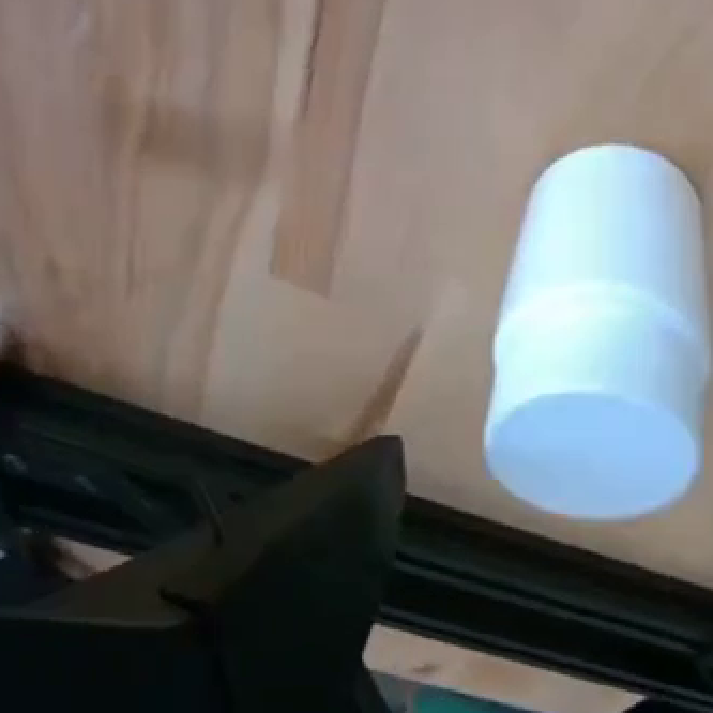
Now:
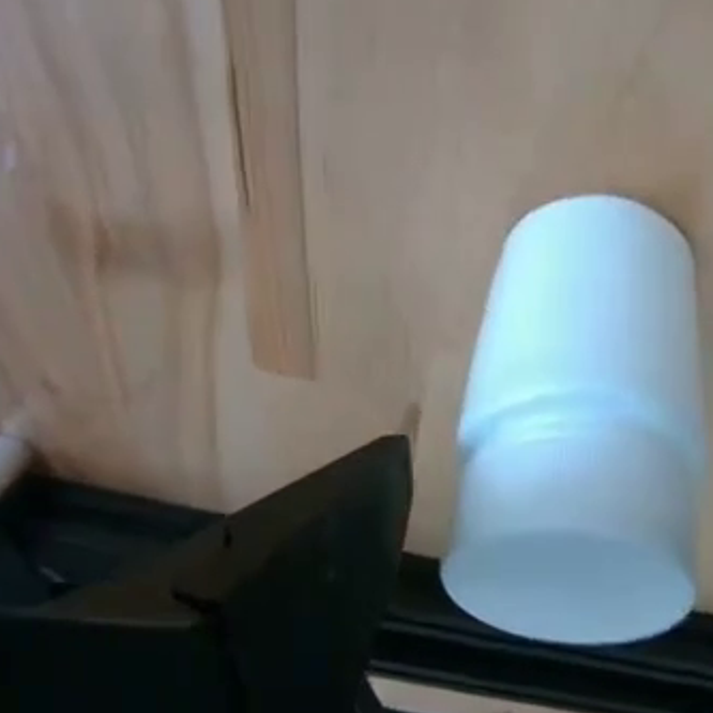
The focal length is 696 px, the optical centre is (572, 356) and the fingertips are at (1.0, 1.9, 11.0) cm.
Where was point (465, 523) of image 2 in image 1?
[501, 393]
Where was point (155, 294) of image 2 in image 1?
[190, 186]
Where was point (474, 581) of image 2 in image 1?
[508, 443]
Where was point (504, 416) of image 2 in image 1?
[543, 309]
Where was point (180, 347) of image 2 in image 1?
[200, 245]
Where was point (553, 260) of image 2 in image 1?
[587, 194]
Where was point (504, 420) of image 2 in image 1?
[543, 312]
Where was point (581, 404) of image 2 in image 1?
[616, 302]
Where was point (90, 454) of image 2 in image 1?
[72, 349]
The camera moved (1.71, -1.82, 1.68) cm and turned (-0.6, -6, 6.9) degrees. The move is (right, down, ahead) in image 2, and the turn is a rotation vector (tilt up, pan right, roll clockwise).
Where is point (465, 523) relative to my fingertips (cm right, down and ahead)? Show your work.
Same point in image 1: (501, 393)
Lens distortion: small
Corrected for the turn = (501, 393) rotated by (0.6, 6, -6.9) degrees = (578, 389)
Parallax in y = 389 - 523 = -134 px
Pixels from centre = 389 - 356 = 33 px
Depth = (focal length * move down - pixels from centre * move ahead) / parallax = (696 * (-1.82) - 33 * 1.68) / (-134) = (-1266.72 - 55.44) / (-134) = -1322.16 / (-134) = 9.9 cm
Right of the camera = (x - centre x) * depth / focal length = (465 - 572) * 9.9 / 696 = -1.5 cm
Down from the camera = (y - centre y) * depth / focal length = (523 - 356) * 9.9 / 696 = 2.4 cm
Offset = (right, down, depth) - fingertips = (-1.5, 2.4, 9.9) - (1.0, 1.9, 11.0) = (-2.5, 0.5, -1.1) cm
Between the fingers? maybe
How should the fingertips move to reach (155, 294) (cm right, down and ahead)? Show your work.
Same point in image 1: (190, 186)
Lens distortion: small
Corrected for the turn = (190, 186) rotated by (0.6, 6, -6.9) degrees = (262, 228)
Parallax in x = 262 - 155 = 107 px
Pixels from centre = 262 - 572 = -310 px
Depth = (focal length * move right - pixels from centre * move ahead) / parallax = (696 * 1.71 - (-310) * 1.68) / 107 = (1190.16 - (-520.8)) / 107 = 1710.96 / 107 = 16.0 cm
Right of the camera = (x - centre x) * depth / focal length = (155 - 572) * 16.0 / 696 = -9.6 cm
Down from the camera = (y - centre y) * depth / focal length = (294 - 356) * 16.0 / 696 = -1.4 cm
Offset = (right, down, depth) - fingertips = (-9.6, -1.4, 16.0) - (1.0, 1.9, 11.0) = (-10.6, -3.3, 5.0) cm
Between the fingers? no
